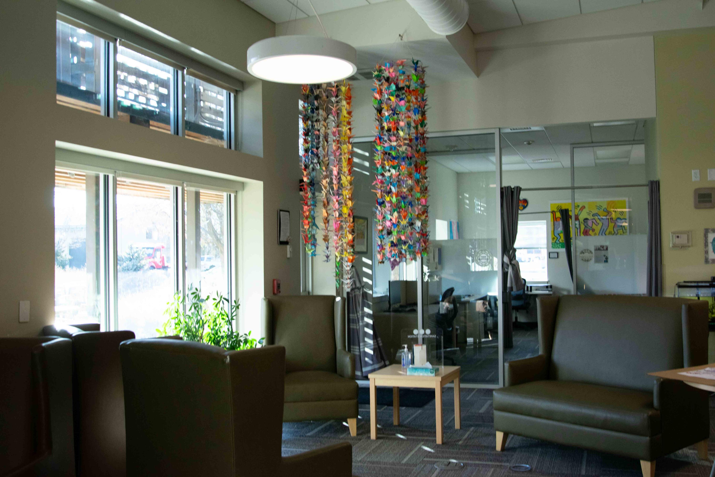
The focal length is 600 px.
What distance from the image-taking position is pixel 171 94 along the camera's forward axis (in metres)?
4.88

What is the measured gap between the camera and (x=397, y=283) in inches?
259

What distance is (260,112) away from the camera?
5.67 m

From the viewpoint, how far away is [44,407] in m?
2.66

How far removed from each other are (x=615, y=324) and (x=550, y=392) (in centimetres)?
80

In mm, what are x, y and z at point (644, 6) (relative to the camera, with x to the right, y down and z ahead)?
(2713, -2188, 5629)

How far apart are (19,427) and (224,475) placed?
41.2 inches

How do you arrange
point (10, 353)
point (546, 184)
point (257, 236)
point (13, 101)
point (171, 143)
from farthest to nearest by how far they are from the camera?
point (546, 184) → point (257, 236) → point (171, 143) → point (13, 101) → point (10, 353)

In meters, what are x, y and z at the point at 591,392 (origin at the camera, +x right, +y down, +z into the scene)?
(1.54, 1.02, 3.93)

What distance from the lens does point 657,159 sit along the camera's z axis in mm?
5871

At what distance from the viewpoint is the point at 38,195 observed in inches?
135

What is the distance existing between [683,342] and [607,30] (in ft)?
10.8

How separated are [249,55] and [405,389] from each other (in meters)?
4.04

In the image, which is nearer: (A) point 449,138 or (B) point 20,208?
(B) point 20,208

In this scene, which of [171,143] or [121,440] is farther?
[171,143]

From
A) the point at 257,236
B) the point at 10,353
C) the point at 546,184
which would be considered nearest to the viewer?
the point at 10,353

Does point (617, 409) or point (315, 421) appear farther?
point (315, 421)

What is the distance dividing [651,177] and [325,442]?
428 centimetres

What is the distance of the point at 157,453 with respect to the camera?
7.55 ft

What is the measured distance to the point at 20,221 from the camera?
3320mm

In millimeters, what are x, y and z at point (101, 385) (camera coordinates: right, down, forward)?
(-1384, 793, 3219)

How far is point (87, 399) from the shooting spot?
3158 mm

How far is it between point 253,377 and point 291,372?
9.86 ft
